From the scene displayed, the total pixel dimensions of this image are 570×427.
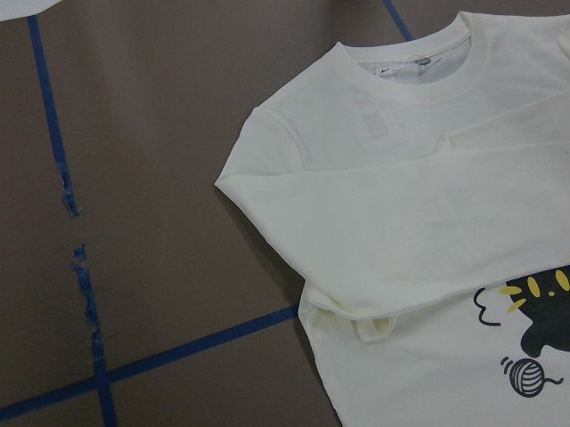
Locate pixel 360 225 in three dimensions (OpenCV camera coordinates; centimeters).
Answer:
(6.9, 0.9, 38.3)

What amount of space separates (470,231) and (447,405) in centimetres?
15.5

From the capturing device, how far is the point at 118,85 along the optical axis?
422 mm

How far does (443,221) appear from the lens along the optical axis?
0.392 meters

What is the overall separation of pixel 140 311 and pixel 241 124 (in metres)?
0.202

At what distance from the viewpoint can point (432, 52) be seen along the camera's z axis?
473 mm

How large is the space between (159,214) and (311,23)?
11.10 inches

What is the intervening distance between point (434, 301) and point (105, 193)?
0.309 metres

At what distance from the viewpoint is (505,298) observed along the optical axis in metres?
0.371

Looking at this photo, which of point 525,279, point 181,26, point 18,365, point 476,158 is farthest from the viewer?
point 181,26

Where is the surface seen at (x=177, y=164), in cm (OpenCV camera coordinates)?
(-10.3, -4.9, 39.4)

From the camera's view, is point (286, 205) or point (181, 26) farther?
point (181, 26)

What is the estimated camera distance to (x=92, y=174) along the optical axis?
383 mm

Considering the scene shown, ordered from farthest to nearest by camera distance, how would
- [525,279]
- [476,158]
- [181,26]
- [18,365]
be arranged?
[181,26] → [476,158] → [525,279] → [18,365]

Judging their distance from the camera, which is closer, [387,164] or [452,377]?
[452,377]

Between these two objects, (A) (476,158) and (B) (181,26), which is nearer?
(A) (476,158)

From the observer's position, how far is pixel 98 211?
0.370 m

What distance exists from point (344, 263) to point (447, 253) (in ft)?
0.321

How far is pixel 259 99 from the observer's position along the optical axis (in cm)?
43.1

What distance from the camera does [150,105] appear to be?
416 mm

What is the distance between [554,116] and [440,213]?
0.194 metres

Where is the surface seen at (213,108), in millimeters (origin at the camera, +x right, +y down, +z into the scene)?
(-73, -109, 421)

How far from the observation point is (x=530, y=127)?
0.445m
